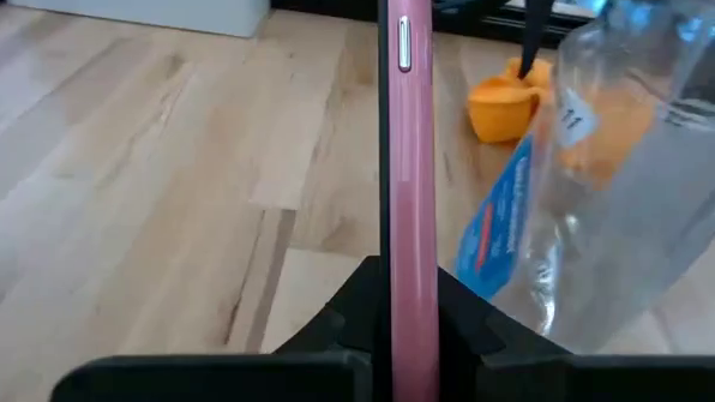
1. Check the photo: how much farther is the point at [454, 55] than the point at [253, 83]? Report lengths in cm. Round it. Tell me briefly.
About 8 centimetres.
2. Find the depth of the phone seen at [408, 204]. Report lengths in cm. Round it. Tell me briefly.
Roughly 7 centimetres from the viewpoint.
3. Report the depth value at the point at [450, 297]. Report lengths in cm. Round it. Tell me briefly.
Maybe 8 centimetres.
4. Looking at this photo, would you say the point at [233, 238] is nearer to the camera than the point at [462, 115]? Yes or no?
yes
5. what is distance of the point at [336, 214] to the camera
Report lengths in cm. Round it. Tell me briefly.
Roughly 25 centimetres.
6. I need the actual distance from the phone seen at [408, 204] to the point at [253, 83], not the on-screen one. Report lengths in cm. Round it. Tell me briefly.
Somewhere around 32 centimetres.
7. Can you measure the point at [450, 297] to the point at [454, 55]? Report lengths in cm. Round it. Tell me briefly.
~41 centimetres
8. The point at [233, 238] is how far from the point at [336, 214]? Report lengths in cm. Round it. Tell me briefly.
Close to 6 centimetres.
